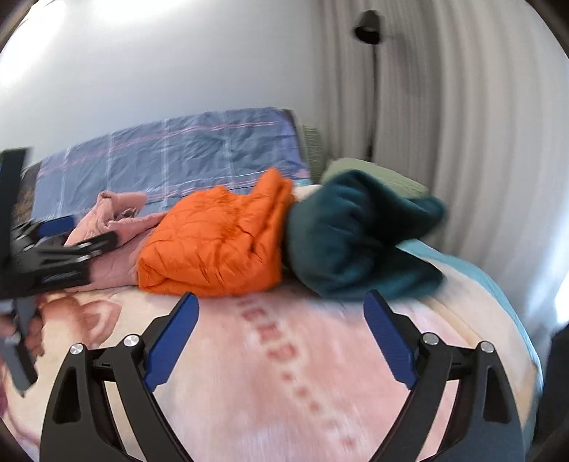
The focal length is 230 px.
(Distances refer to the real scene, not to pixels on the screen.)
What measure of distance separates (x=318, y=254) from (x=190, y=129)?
101.5 centimetres

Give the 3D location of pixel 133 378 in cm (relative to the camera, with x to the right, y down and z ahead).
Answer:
(-4.7, 4.6, 4.6)

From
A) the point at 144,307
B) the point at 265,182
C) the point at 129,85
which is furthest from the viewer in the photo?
the point at 129,85

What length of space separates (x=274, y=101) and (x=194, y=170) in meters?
0.711

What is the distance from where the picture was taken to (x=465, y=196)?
68.5cm

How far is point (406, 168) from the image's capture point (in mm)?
864

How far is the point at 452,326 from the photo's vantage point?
20.8 centimetres

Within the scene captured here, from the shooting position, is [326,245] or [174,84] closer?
[326,245]

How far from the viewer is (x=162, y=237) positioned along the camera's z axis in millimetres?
287

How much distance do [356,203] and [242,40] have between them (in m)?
1.399

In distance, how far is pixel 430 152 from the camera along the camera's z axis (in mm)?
751

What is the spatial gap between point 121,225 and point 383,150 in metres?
1.079

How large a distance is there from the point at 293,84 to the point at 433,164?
3.342 ft

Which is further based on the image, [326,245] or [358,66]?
[358,66]

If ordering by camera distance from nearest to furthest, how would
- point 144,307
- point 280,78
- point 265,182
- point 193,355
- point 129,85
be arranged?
point 193,355
point 144,307
point 265,182
point 129,85
point 280,78

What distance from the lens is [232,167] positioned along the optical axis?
999 millimetres

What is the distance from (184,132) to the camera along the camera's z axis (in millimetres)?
952

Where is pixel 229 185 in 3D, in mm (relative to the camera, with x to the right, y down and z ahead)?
(-246, -204, 975)

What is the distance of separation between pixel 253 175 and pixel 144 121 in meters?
0.703

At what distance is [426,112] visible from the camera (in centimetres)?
67.7

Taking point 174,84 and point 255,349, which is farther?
point 174,84

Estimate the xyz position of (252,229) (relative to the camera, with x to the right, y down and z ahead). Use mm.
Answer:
(-39, -1, 277)

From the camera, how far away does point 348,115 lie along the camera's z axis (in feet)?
3.705
